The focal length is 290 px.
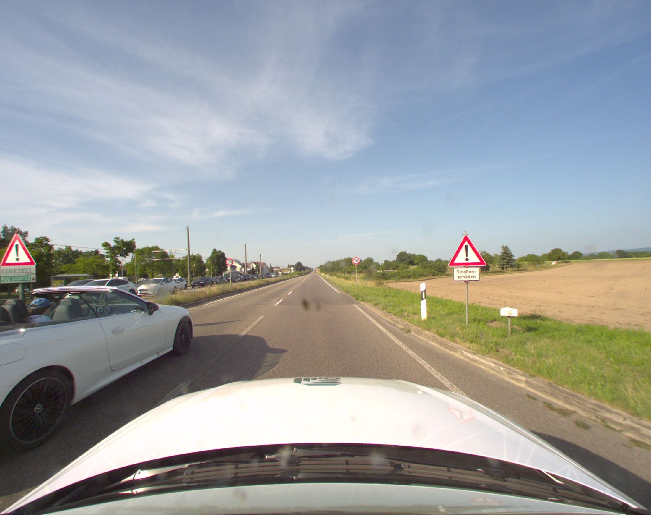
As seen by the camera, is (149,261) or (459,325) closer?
(459,325)

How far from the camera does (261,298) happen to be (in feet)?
56.3

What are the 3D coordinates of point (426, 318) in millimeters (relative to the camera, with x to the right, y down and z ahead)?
(2655, 1599, 7664)

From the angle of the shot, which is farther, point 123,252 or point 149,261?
point 149,261

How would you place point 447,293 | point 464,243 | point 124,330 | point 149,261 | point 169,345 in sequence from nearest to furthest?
point 124,330 < point 169,345 < point 464,243 < point 447,293 < point 149,261

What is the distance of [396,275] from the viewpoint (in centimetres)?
6159

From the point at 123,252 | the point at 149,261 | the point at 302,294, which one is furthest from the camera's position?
the point at 149,261

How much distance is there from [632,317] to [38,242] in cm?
4169

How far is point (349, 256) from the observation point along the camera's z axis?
2300 centimetres

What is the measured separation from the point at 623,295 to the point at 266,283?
3067 cm

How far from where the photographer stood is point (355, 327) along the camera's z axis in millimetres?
7918

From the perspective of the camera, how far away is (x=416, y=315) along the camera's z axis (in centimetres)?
837

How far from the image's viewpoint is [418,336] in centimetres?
679

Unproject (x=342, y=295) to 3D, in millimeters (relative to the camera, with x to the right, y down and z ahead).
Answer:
(1024, 2424, 18318)

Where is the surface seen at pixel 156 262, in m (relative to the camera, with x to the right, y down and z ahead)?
(-40.00, 1.25, 65.69)

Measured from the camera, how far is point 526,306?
46.7 feet

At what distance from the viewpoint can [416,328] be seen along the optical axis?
6965 millimetres

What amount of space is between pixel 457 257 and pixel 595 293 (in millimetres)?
20135

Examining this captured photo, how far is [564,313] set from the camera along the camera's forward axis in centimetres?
1166

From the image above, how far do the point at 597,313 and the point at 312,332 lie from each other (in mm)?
11541

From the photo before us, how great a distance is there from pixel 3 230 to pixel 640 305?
106 meters

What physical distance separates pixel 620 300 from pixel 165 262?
74246mm

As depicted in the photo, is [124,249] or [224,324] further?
[124,249]
